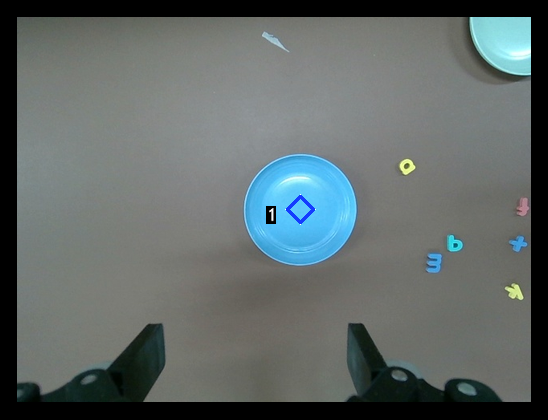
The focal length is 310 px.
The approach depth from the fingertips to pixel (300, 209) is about 41 centimeters.
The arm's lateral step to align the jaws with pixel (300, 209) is 5 centimeters to the right.
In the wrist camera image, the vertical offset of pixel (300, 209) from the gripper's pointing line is 3 centimeters up.
